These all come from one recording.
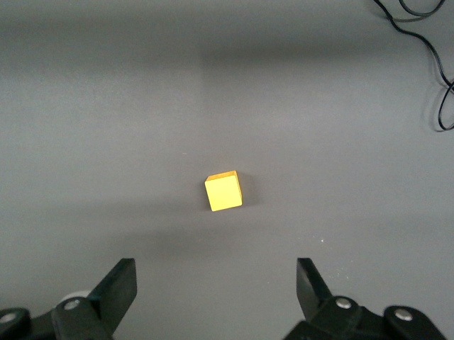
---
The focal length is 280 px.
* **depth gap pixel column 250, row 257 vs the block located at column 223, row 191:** 7.2 cm.
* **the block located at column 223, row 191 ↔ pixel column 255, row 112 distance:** 14.4 cm.
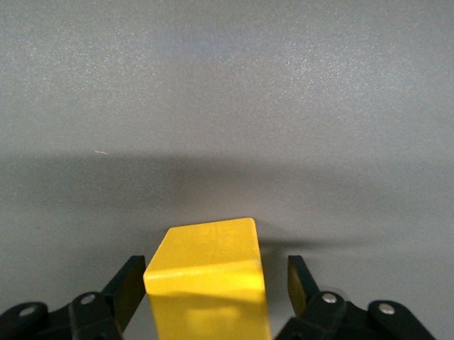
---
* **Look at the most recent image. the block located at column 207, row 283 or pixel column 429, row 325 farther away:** Pixel column 429, row 325.
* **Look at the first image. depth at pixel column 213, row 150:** 47.3 cm.
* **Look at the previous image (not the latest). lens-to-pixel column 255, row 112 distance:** 46.3 cm.
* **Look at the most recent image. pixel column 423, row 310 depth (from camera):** 17.0 cm.
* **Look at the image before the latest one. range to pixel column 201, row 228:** 49.4 cm.
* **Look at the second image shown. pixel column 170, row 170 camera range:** 15.3 cm.
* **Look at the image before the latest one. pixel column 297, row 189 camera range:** 48.0 cm.
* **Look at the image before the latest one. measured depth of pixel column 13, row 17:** 45.1 cm.
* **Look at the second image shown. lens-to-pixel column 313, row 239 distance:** 16.1 cm.
